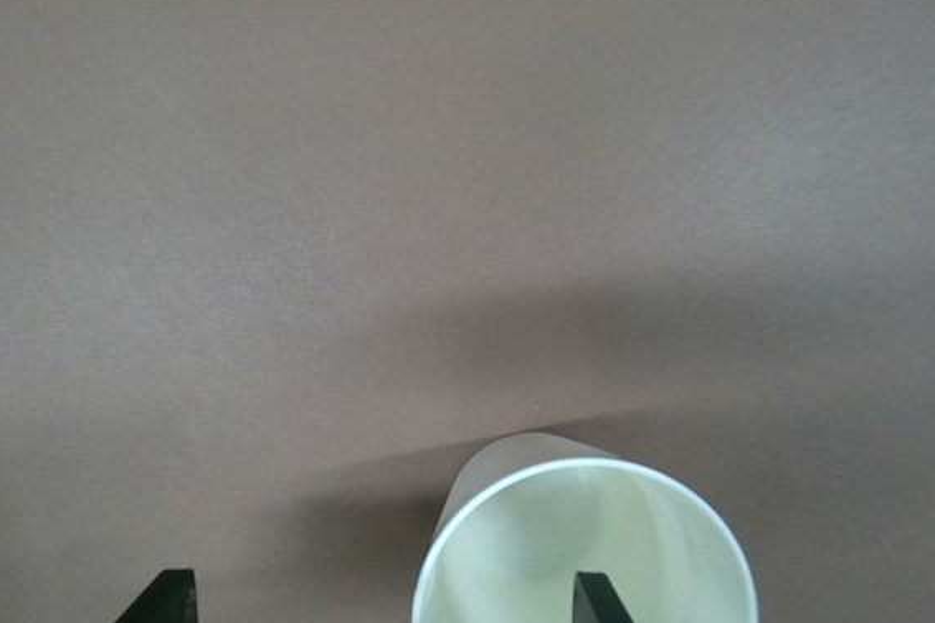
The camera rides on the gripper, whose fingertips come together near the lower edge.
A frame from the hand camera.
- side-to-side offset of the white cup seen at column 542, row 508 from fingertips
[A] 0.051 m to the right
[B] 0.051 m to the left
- A
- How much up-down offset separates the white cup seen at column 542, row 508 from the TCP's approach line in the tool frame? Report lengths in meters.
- 0.007 m up.
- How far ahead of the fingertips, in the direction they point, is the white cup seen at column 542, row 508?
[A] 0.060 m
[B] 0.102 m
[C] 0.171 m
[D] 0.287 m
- A
